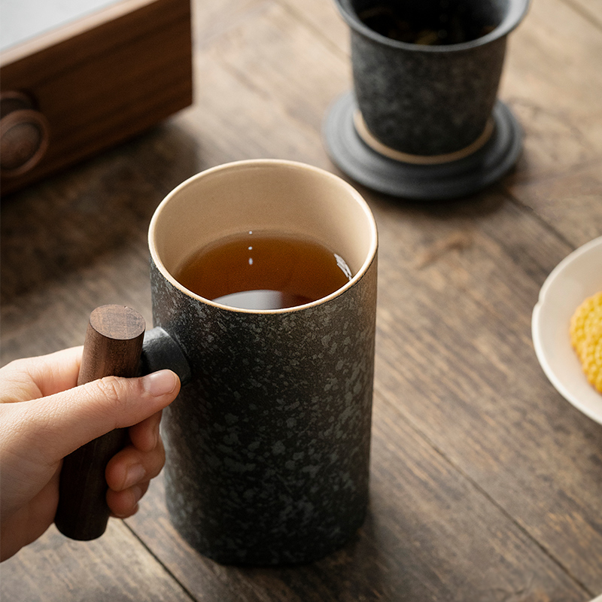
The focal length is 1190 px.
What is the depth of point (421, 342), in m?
0.580
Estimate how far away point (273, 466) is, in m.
0.447
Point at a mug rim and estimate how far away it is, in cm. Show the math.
Location: (263, 163)
Edges: (148, 233), (376, 231)
Apparent size = sqrt((376 - 148)^2 + (233 - 231)^2) = 228 px
True size ≈ 8.1 cm
Depth = focal length * true size / apparent size = 1190 * 8.1 / 228 = 42.3 cm
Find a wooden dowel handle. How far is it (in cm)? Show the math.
Location: (95, 456)
Edges: (77, 537), (120, 307)
Apparent size = sqrt((120 - 77)^2 + (537 - 307)^2) = 234 px
True size ≈ 8.7 cm
Depth = focal length * true size / apparent size = 1190 * 8.7 / 234 = 44.2 cm
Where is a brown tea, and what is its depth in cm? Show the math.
Location: (264, 272)
Edges: (174, 275), (350, 272)
Apparent size = sqrt((350 - 174)^2 + (275 - 272)^2) = 176 px
True size ≈ 6.8 cm
Depth = focal length * true size / apparent size = 1190 * 6.8 / 176 = 46.0 cm
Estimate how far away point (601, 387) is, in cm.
52.2
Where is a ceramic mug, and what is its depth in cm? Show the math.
Location: (266, 370)
Edges: (263, 159), (269, 563)
Apparent size = sqrt((269 - 263)^2 + (563 - 159)^2) = 404 px
True size ≈ 15.0 cm
Depth = focal length * true size / apparent size = 1190 * 15.0 / 404 = 44.2 cm
